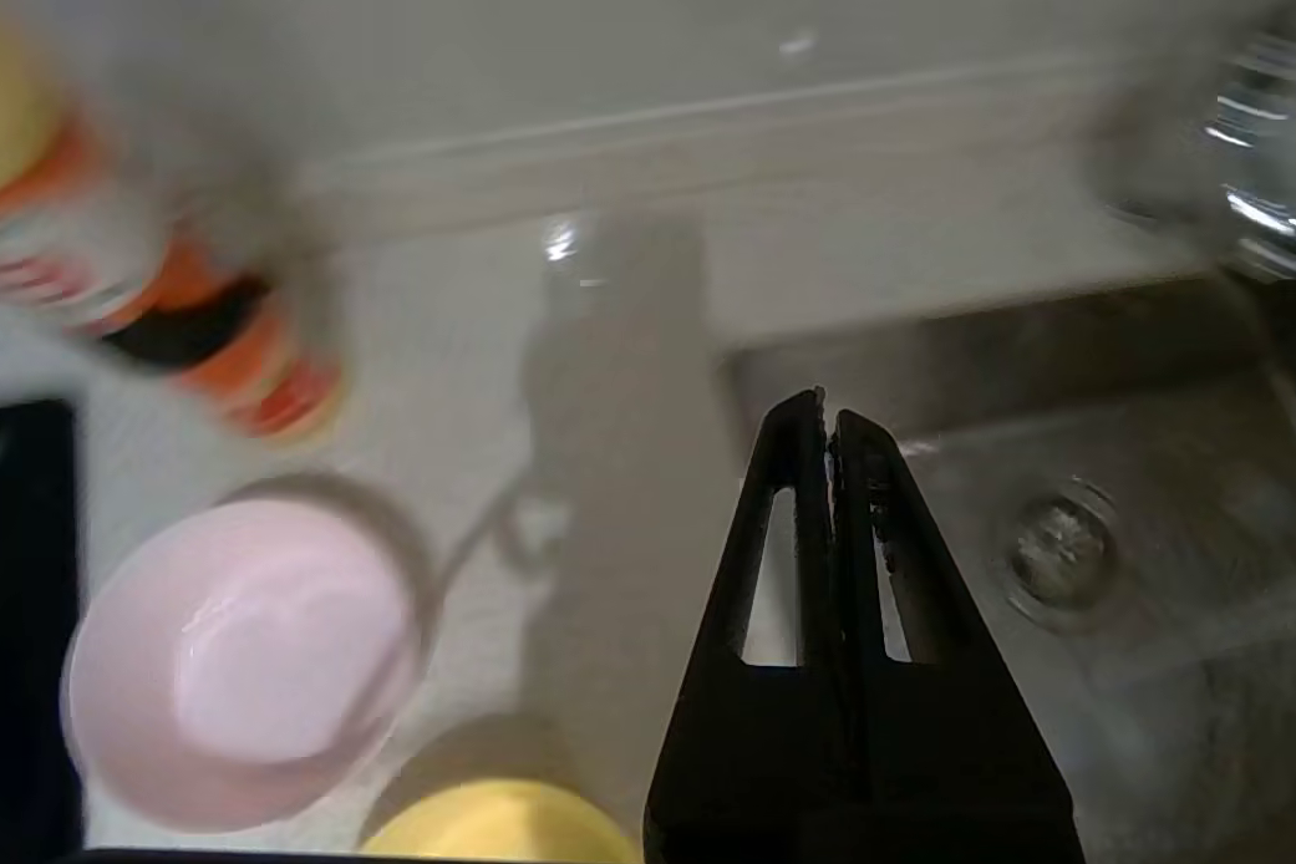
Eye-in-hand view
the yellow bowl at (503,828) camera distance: 309 millimeters.
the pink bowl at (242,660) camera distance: 325 millimeters.
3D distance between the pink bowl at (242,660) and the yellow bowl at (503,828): 127 millimeters.
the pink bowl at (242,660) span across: 112 millimeters.
